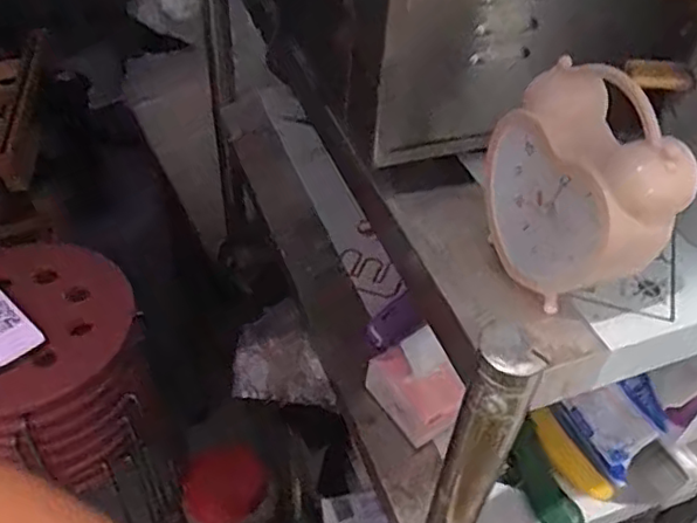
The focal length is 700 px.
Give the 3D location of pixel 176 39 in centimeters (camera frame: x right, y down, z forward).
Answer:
(-26.1, -33.7, 106.2)

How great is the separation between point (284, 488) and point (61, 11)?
87.9 cm

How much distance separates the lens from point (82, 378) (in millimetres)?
962

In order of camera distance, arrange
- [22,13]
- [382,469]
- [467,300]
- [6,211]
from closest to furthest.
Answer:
[467,300], [382,469], [22,13], [6,211]

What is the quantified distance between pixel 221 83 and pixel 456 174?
1.973 ft

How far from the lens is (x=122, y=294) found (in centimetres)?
104.1

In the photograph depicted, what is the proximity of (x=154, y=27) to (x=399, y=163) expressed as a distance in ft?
2.242

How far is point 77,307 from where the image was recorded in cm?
103.3

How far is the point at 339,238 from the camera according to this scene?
2.728ft

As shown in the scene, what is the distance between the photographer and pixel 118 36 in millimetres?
1057

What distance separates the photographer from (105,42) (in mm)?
1069

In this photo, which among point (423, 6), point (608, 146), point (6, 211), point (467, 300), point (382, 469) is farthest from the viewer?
point (6, 211)

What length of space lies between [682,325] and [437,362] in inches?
10.35

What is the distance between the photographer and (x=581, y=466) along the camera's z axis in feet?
2.101

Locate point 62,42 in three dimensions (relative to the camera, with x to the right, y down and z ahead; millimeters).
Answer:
(-429, -328, 1055)

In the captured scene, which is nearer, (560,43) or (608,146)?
(608,146)

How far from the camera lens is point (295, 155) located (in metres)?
1.050

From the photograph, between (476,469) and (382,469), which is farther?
(382,469)

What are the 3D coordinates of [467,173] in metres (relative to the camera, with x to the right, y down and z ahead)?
(0.085, -0.063, 0.501)

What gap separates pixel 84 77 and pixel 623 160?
3.380 ft

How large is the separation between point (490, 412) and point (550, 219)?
11.4cm

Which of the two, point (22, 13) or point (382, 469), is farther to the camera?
point (22, 13)

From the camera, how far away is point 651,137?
330mm
